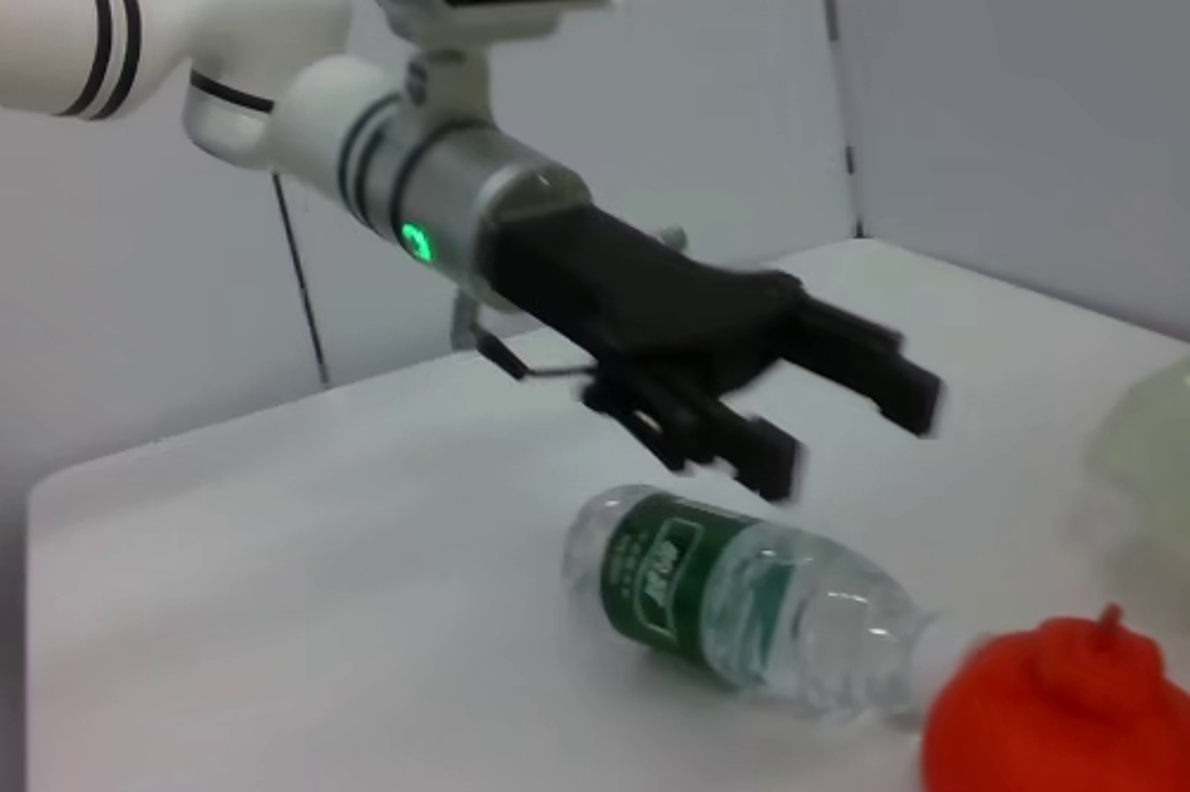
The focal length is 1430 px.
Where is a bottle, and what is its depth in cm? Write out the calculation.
Pixel: (762, 592)
Opposite edges: (725, 689), (773, 523)
Size in pixels = sqrt((773 - 725)^2 + (689 - 523)^2) = 173 px
Actual size: about 6.1 cm
Depth = focal length * actual size / size in pixels = 1430 * 6.1 / 173 = 50.4 cm
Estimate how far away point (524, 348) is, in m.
0.960
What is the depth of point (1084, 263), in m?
0.841
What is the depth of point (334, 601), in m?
0.662
